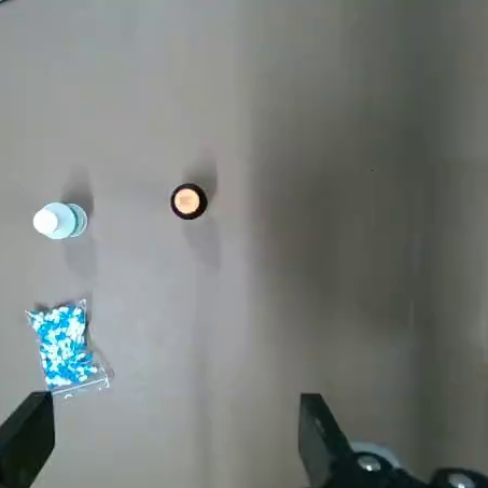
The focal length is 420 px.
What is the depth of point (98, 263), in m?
0.59
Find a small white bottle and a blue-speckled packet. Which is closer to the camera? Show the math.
Small white bottle: at (59, 221), depth ≈ 50.6 cm
Blue-speckled packet: at (73, 366), depth ≈ 60.8 cm
Comparison: 50.6 < 60.8
Answer: small white bottle
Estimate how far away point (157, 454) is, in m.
0.63
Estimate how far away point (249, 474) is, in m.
0.63
